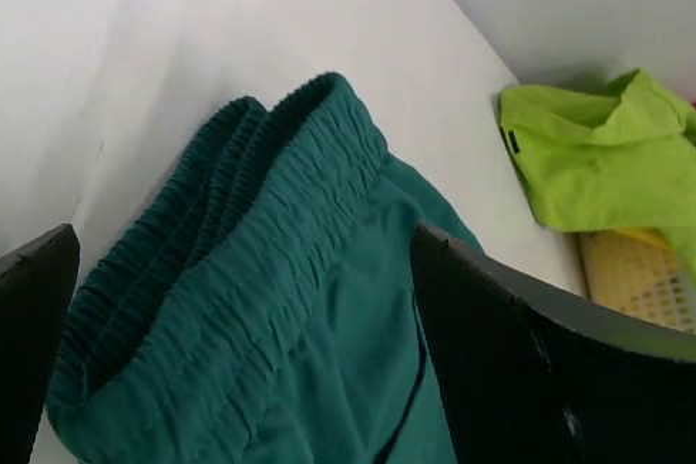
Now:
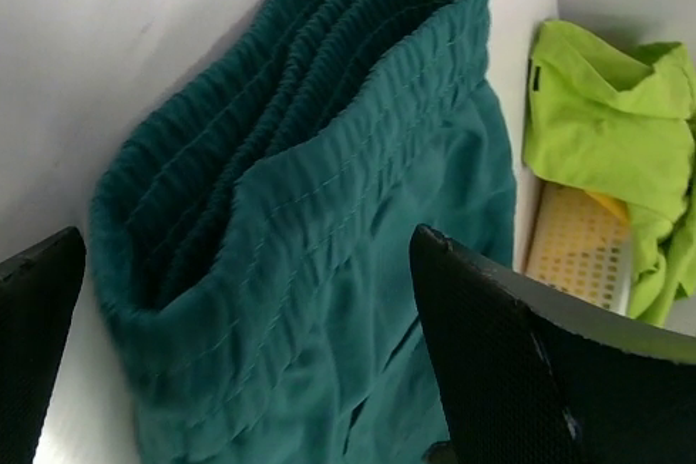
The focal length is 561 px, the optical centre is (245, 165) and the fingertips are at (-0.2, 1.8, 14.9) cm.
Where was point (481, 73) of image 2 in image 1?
[381, 152]
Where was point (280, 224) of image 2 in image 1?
[214, 321]
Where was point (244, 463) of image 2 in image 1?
out of view
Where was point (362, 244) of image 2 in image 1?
[312, 324]
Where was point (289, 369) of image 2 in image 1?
[250, 448]
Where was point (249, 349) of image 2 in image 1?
[189, 428]
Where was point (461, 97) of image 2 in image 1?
[370, 176]
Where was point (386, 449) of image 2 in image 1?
out of view
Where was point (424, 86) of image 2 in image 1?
[325, 176]
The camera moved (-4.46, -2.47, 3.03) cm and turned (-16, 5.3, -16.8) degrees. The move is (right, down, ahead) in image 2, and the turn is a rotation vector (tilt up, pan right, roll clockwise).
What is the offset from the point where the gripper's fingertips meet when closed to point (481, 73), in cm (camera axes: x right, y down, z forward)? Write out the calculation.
Match in image 1: (381, 152)
Lens distortion: small
With the camera's turn undone = (381, 152) rotated by (16, -5.3, 16.8) degrees = (353, 28)
Shift in x = 353 - 481 = -128 px
Pixels from centre = 353 - 245 = 108 px
Depth = (focal length * move right - pixels from centre * move ahead) / shift = (561 * (-4.46) - 108 * 3.03) / (-128) = (-2502.06 - 327.24) / (-128) = -2829.3 / (-128) = 22.1 cm
Right of the camera = (x - centre x) * depth / focal length = (481 - 245) * 22.1 / 561 = 9.3 cm
Down from the camera = (y - centre y) * depth / focal length = (73 - 165) * 22.1 / 561 = -3.6 cm
Offset = (right, down, depth) - fingertips = (9.3, -3.6, 22.1) - (-0.2, 1.8, 14.9) = (9.5, -5.4, 7.2) cm
Between the fingers? no
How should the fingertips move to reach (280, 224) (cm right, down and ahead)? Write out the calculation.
Match in image 1: (214, 321)
Lens distortion: small
With the camera's turn undone = (214, 321) rotated by (16, -5.3, 16.8) degrees = (143, 141)
Shift in x = 143 - 280 = -137 px
Pixels from centre = 143 - 245 = -102 px
Depth = (focal length * move right - pixels from centre * move ahead) / shift = (561 * (-4.46) - (-102) * 3.03) / (-137) = (-2502.06 - (-309.06)) / (-137) = -2193 / (-137) = 16.0 cm
Right of the camera = (x - centre x) * depth / focal length = (280 - 245) * 16.0 / 561 = 1.0 cm
Down from the camera = (y - centre y) * depth / focal length = (224 - 165) * 16.0 / 561 = 1.7 cm
Offset = (right, down, depth) - fingertips = (1.0, 1.7, 16.0) - (-0.2, 1.8, 14.9) = (1.2, -0.1, 1.1) cm
Between the fingers? maybe
